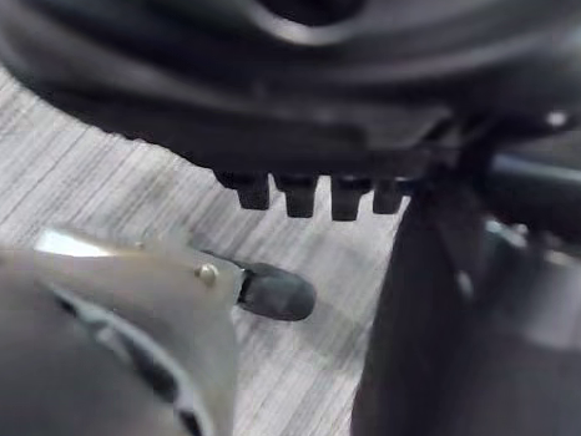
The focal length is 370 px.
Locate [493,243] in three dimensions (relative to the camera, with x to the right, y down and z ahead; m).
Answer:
(0.025, 0.003, 0.044)

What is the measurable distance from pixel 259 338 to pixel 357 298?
0.533 feet

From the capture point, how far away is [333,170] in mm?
65

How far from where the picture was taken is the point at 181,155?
0.068m

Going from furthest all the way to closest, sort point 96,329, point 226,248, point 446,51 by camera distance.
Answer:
point 226,248 > point 96,329 > point 446,51

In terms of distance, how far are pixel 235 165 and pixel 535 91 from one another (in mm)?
47

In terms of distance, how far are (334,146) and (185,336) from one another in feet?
0.339

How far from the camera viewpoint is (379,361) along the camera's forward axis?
6.4cm

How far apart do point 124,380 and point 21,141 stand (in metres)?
0.619

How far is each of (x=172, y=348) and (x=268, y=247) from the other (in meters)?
0.459

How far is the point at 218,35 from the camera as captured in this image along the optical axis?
0.046m

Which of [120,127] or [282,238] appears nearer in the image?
[120,127]

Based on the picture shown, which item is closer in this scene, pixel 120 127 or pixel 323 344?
pixel 120 127

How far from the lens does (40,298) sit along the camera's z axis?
88 millimetres

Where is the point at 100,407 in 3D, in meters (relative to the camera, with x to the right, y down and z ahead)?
(-0.036, 0.036, 0.074)

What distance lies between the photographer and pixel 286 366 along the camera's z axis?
565 mm

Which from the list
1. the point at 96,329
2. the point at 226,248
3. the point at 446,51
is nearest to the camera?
the point at 446,51

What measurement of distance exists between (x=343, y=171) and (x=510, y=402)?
0.042m

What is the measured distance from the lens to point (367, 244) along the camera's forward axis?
58.7cm

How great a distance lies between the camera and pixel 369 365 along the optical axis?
0.070 metres

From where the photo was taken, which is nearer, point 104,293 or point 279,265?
point 104,293

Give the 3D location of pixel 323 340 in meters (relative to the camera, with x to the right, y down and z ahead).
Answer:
(0.052, 0.193, 0.573)

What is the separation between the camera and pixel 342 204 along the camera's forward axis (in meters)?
0.143
